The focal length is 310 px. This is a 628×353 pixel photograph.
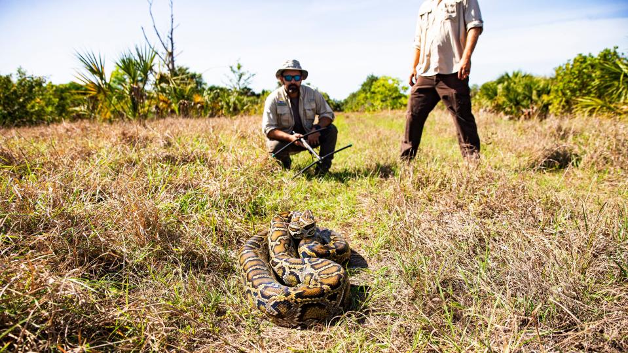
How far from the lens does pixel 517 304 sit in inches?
83.4

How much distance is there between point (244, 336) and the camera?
225 centimetres

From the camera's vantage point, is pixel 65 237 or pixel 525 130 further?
pixel 525 130

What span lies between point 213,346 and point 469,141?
493 centimetres

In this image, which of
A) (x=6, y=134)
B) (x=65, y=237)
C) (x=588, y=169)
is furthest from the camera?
(x=6, y=134)

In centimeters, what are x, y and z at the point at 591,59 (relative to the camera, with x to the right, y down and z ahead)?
(974, -410, 1079)

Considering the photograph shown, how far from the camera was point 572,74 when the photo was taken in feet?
37.5

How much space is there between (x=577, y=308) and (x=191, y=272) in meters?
2.93

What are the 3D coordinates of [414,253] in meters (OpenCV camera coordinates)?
(0.92, 0.70, 2.81)

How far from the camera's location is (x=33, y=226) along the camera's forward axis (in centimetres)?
271

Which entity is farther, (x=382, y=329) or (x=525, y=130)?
(x=525, y=130)

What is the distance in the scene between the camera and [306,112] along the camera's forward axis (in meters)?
6.35

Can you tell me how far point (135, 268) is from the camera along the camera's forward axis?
106 inches

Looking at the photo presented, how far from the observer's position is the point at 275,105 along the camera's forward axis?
20.0 ft

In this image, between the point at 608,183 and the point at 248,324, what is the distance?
18.0 feet

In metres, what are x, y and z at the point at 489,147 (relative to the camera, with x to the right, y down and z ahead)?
(4.14, -0.68, 7.24)

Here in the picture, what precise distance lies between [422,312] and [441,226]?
1.19 metres

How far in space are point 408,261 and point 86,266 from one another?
2705mm

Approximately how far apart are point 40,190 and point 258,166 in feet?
9.28

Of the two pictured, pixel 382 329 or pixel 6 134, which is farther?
pixel 6 134

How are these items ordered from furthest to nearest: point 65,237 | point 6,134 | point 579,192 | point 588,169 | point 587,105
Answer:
point 587,105 → point 6,134 → point 588,169 → point 579,192 → point 65,237

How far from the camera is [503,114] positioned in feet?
45.5

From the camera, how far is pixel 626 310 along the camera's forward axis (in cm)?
197
